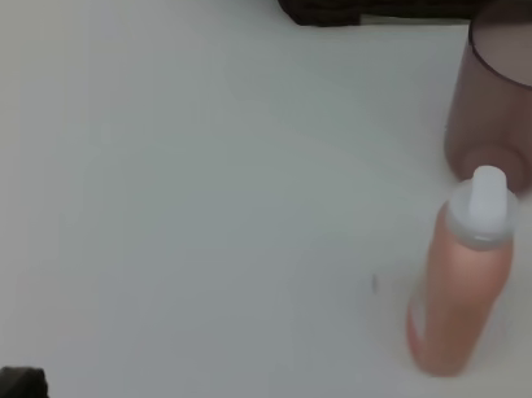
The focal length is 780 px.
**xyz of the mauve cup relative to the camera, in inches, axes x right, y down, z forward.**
4.8, -2.0, 14.7

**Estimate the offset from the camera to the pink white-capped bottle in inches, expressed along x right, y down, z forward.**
3.2, 1.7, 13.1

